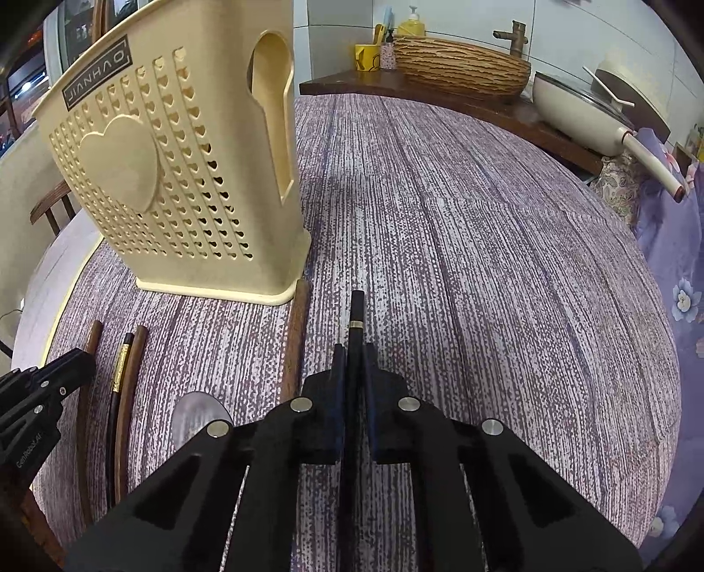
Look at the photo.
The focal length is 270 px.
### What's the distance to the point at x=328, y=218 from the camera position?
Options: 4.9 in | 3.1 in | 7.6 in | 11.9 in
7.6 in

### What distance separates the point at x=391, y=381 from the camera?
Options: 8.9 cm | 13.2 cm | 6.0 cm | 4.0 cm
8.9 cm

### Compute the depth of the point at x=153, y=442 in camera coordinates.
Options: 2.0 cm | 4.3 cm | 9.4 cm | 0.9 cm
9.4 cm

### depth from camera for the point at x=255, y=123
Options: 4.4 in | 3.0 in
3.0 in

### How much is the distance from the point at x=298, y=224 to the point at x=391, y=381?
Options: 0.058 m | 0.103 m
0.103 m

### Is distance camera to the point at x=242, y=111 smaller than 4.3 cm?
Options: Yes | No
No

